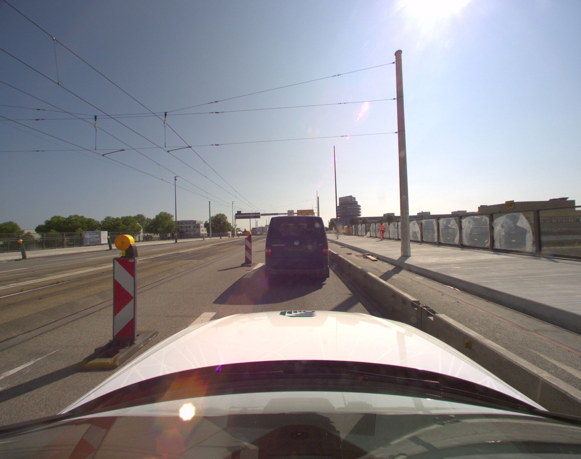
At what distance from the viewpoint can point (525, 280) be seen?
519cm

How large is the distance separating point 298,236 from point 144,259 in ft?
29.5

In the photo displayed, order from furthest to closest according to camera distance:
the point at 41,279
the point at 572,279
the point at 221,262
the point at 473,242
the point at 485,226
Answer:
the point at 473,242 → the point at 485,226 → the point at 221,262 → the point at 41,279 → the point at 572,279

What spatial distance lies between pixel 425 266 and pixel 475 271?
1.40 meters

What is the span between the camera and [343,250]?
50.8ft

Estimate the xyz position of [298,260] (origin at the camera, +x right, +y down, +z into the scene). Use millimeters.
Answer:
(115, 857, 5863)

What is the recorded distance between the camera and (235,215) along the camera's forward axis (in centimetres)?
7880

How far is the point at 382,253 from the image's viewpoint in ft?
38.7

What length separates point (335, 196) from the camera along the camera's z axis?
28310 millimetres

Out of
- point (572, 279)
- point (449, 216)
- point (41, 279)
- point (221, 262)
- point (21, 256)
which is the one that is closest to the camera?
point (572, 279)

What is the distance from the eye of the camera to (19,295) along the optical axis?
475cm

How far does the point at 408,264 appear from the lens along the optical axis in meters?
8.44

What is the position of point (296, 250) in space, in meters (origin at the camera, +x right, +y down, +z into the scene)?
(0.06, 0.58, 5.82)

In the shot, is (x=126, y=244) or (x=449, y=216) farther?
(x=126, y=244)

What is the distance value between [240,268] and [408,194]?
821cm

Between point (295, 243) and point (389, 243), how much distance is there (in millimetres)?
13763

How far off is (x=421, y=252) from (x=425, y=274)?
14.6 feet

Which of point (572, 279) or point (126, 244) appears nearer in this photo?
point (572, 279)

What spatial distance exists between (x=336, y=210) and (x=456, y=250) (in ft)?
58.1

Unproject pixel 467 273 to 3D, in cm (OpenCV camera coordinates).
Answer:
(496, 128, 622)

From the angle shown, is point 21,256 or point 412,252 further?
point 21,256

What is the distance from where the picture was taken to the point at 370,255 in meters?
12.2

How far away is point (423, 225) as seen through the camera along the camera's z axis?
1662cm
